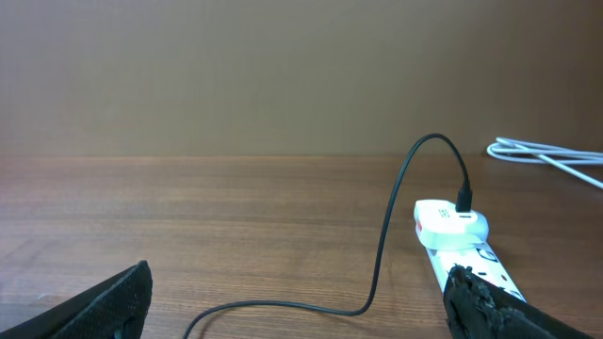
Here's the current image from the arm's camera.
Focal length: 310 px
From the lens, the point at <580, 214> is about 41.4 cm away.
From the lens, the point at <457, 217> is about 32.5 cm away.
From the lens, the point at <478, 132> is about 58.7 cm away.
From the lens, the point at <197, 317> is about 29.4 cm away.
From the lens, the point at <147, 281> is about 9.3 cm away.
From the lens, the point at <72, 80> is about 60.8 cm away.
